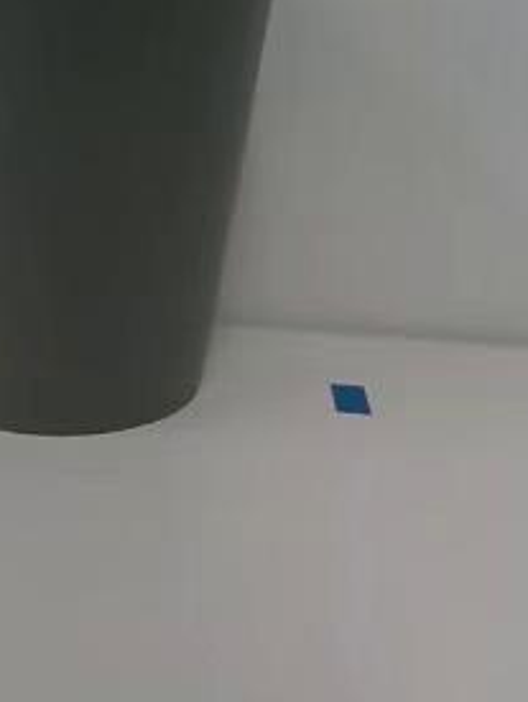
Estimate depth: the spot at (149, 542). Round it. 0.39 m
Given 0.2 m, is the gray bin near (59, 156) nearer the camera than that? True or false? false
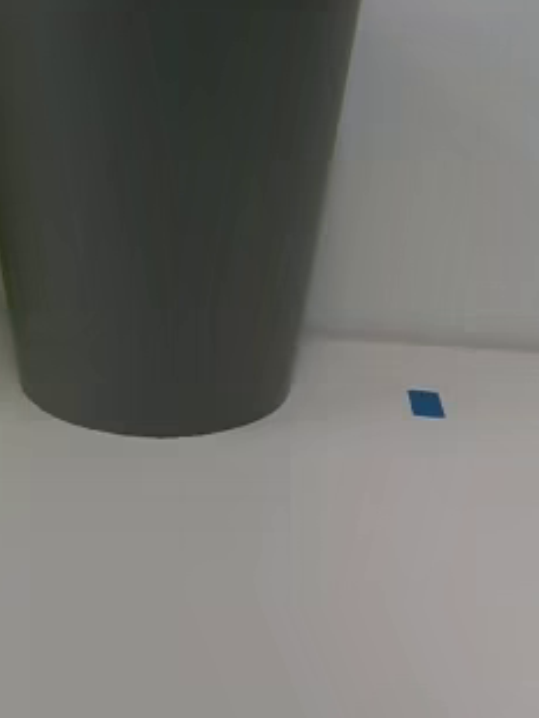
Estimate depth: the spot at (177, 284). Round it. 0.44 m
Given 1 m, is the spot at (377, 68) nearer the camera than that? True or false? true
